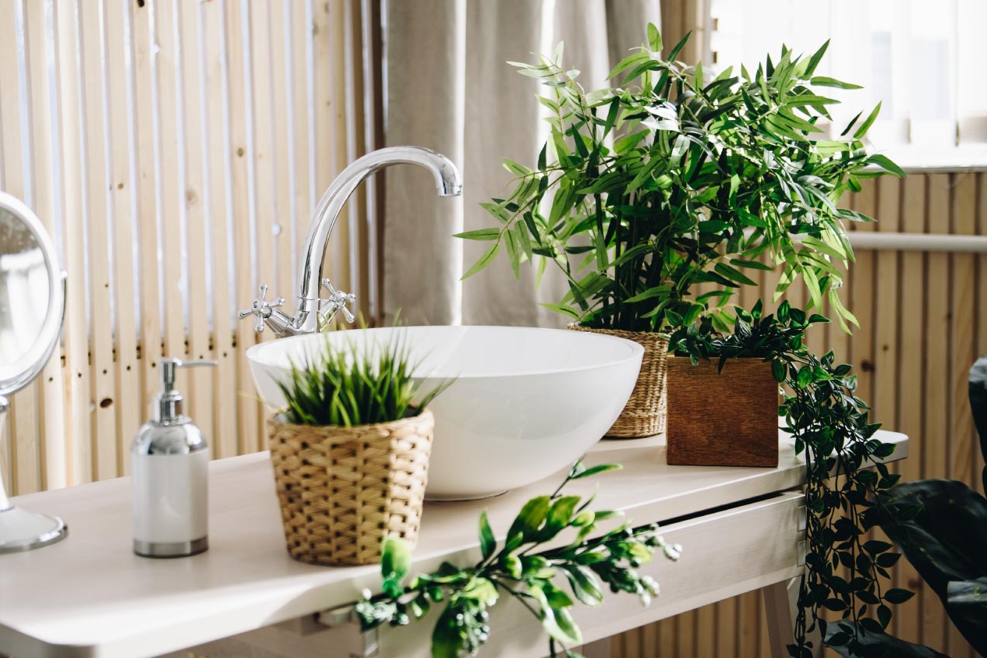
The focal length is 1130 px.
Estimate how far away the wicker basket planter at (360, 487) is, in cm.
94.1
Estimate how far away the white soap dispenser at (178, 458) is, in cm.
97.9
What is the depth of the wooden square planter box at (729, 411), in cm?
132.5
